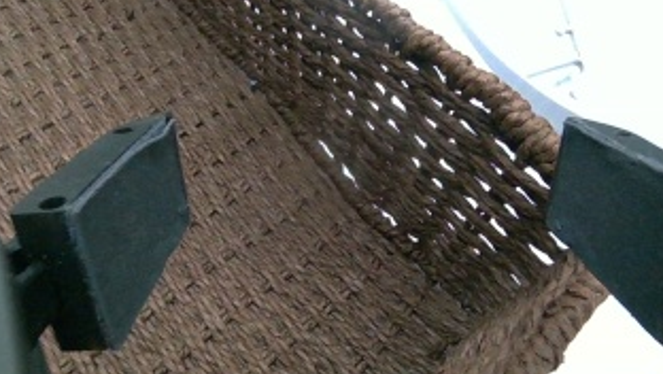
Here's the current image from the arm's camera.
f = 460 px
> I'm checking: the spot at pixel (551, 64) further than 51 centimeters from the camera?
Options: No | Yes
No
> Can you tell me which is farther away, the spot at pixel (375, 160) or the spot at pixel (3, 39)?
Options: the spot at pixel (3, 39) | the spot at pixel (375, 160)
the spot at pixel (3, 39)
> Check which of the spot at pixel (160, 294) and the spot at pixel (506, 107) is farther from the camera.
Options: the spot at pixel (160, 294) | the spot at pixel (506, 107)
the spot at pixel (160, 294)
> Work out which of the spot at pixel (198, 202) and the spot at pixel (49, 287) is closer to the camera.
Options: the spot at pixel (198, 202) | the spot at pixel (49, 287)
the spot at pixel (49, 287)
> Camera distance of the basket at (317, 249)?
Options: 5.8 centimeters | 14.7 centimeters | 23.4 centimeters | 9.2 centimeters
23.4 centimeters
